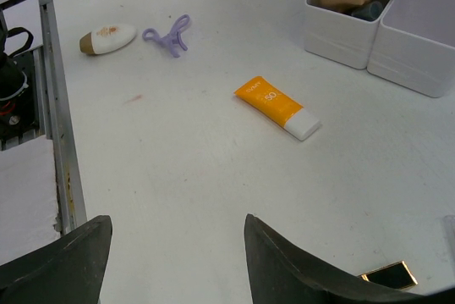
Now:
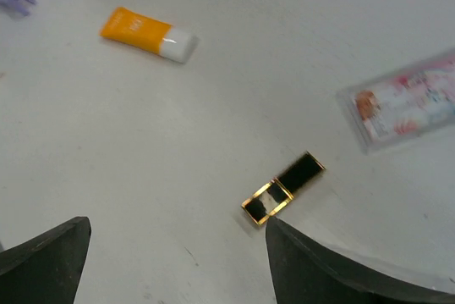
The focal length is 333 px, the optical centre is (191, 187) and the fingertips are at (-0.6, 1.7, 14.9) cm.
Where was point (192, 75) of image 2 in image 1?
[307, 154]
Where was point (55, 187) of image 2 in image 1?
[153, 206]
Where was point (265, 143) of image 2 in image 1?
[360, 238]
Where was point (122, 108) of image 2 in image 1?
[234, 160]
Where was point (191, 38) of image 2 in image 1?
[317, 123]
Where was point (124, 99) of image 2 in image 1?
[239, 153]
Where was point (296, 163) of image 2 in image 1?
[387, 269]
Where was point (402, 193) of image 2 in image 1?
out of view
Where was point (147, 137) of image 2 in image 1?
[249, 193]
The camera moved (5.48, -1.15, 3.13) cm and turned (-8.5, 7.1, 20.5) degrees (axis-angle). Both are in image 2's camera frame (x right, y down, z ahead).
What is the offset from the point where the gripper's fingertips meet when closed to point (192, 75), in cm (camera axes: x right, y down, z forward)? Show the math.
Match in image 1: (307, 154)
Lens distortion: small
Corrected for the turn = (307, 154) rotated by (8.5, -7.1, -20.5) degrees = (239, 74)
Disparity in x = 239 - 192 = 47 px
Pixels from centre = 239 - 191 = 48 px
Depth = (focal length * move right - pixels from centre * move ahead) / disparity = (333 * 5.48 - 48 * 3.13) / 47 = (1824.84 - 150.24) / 47 = 1674.6 / 47 = 35.6 cm
Right of the camera = (x - centre x) * depth / focal length = (192 - 191) * 35.6 / 333 = 0.1 cm
Down from the camera = (y - centre y) * depth / focal length = (75 - 187) * 35.6 / 333 = -12.0 cm
From the fingertips = (right, down, depth) - fingertips = (0.1, -12.0, 35.6) - (-0.6, 1.7, 14.9) = (0.7, -13.7, 20.7) cm
Would the fingertips close on that exact spot? no
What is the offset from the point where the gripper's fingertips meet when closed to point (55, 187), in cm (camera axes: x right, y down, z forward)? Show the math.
Match in image 1: (153, 206)
Lens distortion: small
Corrected for the turn = (153, 206) rotated by (8.5, -7.1, -20.5) degrees = (112, 177)
Disparity in x = 112 - 55 = 57 px
Pixels from centre = 112 - 191 = -79 px
Depth = (focal length * move right - pixels from centre * move ahead) / disparity = (333 * 5.48 - (-79) * 3.13) / 57 = (1824.84 - (-247.27)) / 57 = 2072.11 / 57 = 36.4 cm
Right of the camera ~ -15.0 cm
Down from the camera ~ 0.0 cm
From the fingertips = (right, down, depth) - fingertips = (-15.0, 0.0, 36.4) - (-0.6, 1.7, 14.9) = (-14.4, -1.7, 21.5) cm
Would the fingertips close on that exact spot? no
